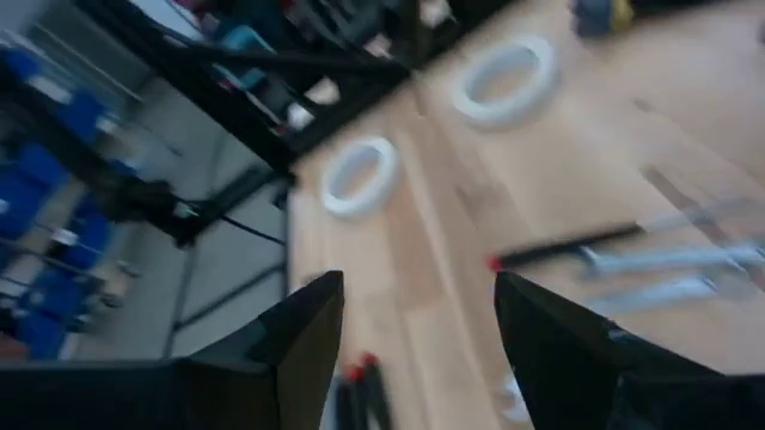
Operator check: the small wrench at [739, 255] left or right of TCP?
Going by the photo, right.
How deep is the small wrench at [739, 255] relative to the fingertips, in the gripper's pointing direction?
About 11.0 cm, forward only.
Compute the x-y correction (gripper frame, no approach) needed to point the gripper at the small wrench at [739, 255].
Go 20.0 cm right and 4.5 cm down.
